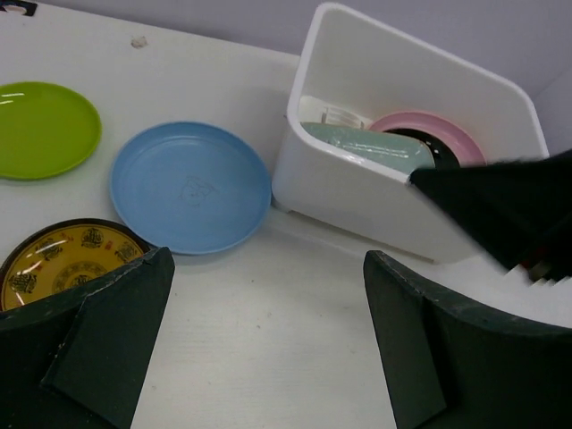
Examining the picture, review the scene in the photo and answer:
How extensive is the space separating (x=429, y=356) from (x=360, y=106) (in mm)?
561

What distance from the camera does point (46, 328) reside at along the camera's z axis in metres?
0.07

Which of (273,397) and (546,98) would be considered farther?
(546,98)

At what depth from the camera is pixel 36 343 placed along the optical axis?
0.225ft

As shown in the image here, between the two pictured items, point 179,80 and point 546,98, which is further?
point 546,98

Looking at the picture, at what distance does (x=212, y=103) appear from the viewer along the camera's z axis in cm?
54.9

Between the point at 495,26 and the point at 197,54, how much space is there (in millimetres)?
568

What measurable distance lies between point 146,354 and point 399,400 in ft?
0.28

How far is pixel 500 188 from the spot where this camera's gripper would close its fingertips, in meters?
0.14

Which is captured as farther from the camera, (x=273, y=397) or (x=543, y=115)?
(x=543, y=115)

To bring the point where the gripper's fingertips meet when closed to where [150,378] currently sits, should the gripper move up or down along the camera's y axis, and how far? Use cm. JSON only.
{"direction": "down", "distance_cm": 14.4}

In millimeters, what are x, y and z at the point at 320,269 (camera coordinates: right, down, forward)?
(54, 68, 464)

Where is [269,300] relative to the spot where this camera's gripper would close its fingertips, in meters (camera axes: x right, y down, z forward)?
(-0.006, 0.083, 0.274)

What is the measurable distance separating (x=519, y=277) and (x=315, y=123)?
412 millimetres

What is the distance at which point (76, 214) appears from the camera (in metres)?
0.41

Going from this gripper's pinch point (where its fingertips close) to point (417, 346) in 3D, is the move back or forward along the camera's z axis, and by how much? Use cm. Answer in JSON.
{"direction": "back", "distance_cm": 5.8}

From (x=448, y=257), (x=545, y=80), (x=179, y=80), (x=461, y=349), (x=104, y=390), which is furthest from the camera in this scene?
(x=545, y=80)

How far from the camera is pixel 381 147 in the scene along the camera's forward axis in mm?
501

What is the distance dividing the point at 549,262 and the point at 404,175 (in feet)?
0.59

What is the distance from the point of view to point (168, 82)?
544 millimetres

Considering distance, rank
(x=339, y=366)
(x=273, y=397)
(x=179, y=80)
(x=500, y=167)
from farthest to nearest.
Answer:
(x=179, y=80)
(x=339, y=366)
(x=273, y=397)
(x=500, y=167)

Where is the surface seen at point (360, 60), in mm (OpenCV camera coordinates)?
(123, -238, 527)

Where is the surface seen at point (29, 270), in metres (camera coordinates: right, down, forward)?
(-0.259, 0.054, 0.360)

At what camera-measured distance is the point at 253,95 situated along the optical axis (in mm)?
585

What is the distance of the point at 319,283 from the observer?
0.45m

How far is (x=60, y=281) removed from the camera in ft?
1.20

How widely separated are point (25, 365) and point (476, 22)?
829 mm
